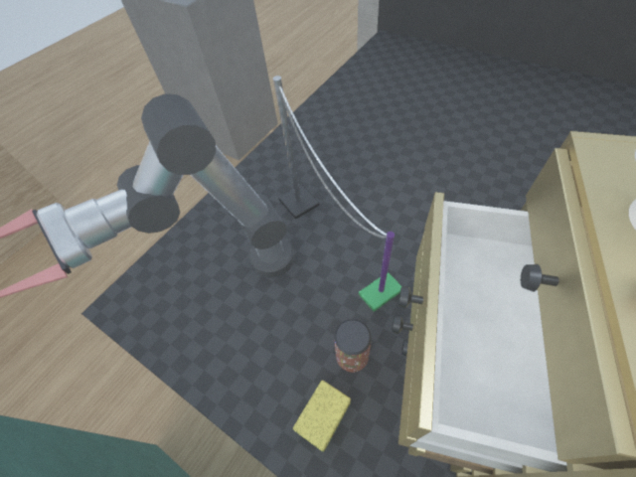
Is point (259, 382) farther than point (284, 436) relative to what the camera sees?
Yes

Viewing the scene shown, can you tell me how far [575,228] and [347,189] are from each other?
69.4 centimetres

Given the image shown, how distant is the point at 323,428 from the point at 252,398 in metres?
0.16

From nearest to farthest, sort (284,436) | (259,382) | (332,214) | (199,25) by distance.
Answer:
1. (284,436)
2. (259,382)
3. (332,214)
4. (199,25)

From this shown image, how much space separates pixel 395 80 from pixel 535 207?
101.9cm

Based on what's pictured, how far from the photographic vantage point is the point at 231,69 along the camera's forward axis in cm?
193.7

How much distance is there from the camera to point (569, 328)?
0.30 meters

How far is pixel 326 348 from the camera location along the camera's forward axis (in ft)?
2.40

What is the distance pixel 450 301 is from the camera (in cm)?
46.7

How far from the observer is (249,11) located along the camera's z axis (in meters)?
1.88

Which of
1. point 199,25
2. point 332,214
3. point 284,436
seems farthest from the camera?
point 199,25

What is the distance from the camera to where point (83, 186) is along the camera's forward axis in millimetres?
2292

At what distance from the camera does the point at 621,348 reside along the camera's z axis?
251mm

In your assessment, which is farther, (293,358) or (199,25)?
(199,25)

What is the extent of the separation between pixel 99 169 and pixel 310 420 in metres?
2.43

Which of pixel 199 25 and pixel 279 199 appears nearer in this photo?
pixel 279 199

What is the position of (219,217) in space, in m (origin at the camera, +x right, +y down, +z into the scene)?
(-0.274, -0.059, 0.961)

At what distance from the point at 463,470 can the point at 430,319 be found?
0.33 meters

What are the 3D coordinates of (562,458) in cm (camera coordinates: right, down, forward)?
(19.7, 17.7, 28.0)

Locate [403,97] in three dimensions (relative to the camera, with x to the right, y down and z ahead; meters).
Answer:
(0.300, -0.491, 1.212)

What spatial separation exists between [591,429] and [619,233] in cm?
16.5

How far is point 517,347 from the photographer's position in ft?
1.40

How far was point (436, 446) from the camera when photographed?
0.40m
